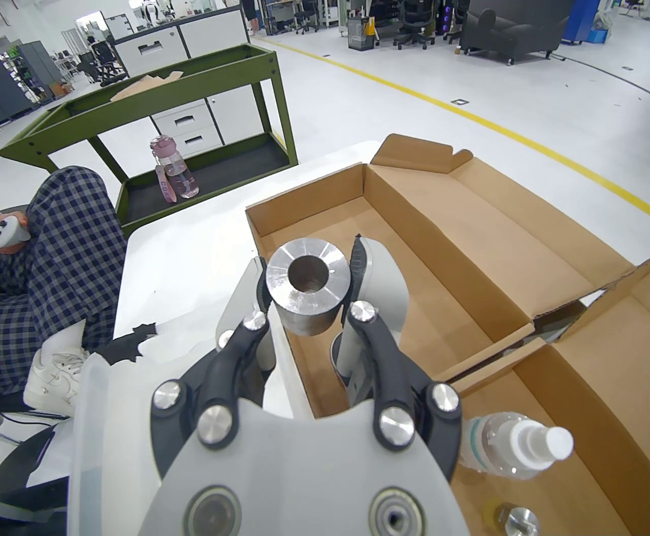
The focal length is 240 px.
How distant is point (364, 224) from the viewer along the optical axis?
404mm

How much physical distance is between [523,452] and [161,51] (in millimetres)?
1975

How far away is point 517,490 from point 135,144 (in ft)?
11.12

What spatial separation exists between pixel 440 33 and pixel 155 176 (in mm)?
5058

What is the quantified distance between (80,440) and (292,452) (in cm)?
26.7

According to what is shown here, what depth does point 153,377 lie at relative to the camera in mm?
291

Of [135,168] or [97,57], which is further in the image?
[97,57]

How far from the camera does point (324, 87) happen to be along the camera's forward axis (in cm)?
278.9

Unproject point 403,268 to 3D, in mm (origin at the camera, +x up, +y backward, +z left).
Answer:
(-14, -339, -121)

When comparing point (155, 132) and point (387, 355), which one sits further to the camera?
point (155, 132)

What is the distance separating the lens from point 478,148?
1.57 meters

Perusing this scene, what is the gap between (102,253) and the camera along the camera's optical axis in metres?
0.50

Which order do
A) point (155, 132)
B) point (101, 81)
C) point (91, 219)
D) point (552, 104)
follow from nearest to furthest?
point (91, 219)
point (552, 104)
point (155, 132)
point (101, 81)

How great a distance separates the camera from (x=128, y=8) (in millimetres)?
4220

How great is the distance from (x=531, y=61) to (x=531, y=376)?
440.5 cm

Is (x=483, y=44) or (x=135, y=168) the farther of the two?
(x=483, y=44)

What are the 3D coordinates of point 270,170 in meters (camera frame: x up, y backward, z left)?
(0.331, -0.907, 0.173)

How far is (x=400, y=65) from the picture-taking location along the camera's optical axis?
3.02m

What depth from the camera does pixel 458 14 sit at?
336.9cm

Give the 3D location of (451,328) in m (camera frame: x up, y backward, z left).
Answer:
(-0.082, -0.277, -0.157)

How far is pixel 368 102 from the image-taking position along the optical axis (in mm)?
2309

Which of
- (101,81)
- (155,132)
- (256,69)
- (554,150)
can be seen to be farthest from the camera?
(101,81)

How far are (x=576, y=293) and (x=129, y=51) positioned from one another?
2.00m
